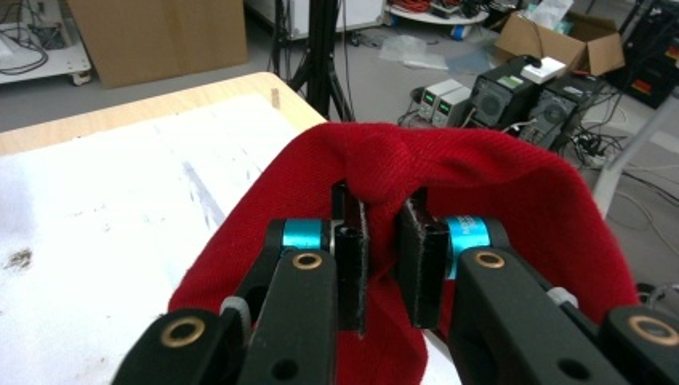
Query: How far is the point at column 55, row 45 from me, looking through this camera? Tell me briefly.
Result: Around 1.75 m.
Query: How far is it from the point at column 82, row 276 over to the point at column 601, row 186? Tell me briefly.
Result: ~1.81 m
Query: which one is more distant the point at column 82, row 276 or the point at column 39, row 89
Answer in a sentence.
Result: My answer is the point at column 39, row 89.
